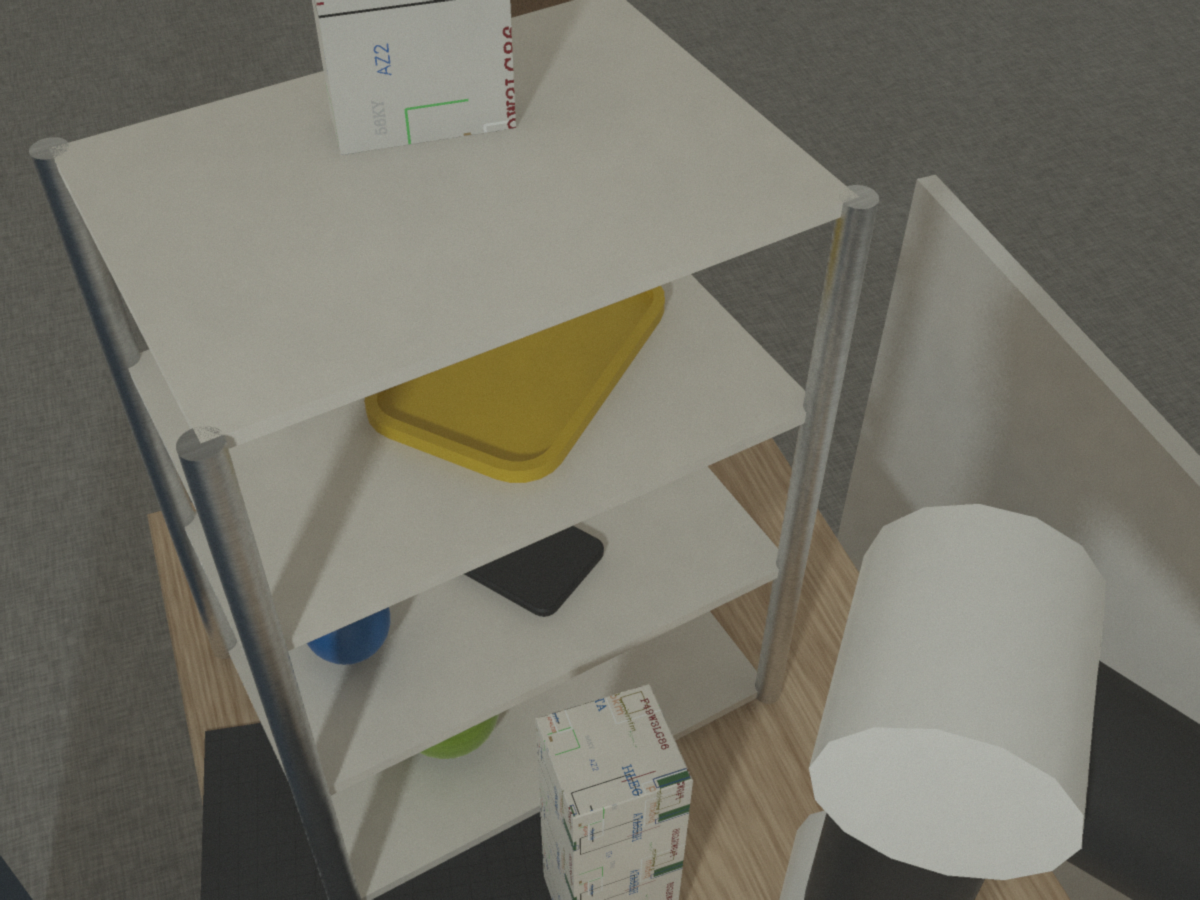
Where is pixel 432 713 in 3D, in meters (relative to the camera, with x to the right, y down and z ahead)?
(-0.105, 0.166, 0.824)

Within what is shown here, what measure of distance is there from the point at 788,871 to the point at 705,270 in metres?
1.792

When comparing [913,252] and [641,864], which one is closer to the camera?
[641,864]

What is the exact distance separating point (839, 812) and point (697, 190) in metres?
0.322

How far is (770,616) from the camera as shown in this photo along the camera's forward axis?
0.944 m

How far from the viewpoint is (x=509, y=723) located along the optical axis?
996 mm

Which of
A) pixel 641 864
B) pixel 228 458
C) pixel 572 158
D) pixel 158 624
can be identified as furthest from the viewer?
pixel 158 624

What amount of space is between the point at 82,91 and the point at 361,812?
2.393 metres

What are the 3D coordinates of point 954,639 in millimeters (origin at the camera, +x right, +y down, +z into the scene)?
(138, 74, 508)

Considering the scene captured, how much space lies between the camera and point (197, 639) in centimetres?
106.1

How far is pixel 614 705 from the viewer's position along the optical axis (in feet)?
2.539

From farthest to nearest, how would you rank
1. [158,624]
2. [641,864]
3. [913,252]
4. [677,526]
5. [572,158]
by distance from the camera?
[158,624], [913,252], [677,526], [641,864], [572,158]

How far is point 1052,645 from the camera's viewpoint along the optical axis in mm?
514

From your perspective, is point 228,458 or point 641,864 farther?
point 641,864

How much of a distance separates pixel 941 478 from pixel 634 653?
17.70 inches

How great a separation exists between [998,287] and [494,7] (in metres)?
0.631

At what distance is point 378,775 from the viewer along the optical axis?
3.169ft

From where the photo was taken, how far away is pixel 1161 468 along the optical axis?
1001 mm

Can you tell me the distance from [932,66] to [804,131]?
41.3 centimetres

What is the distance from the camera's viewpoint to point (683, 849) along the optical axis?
0.804 meters

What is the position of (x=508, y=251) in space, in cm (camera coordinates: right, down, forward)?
(-4.5, -9.8, 64.8)

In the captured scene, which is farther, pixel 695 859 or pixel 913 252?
pixel 913 252

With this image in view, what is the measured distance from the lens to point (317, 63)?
2.955 metres
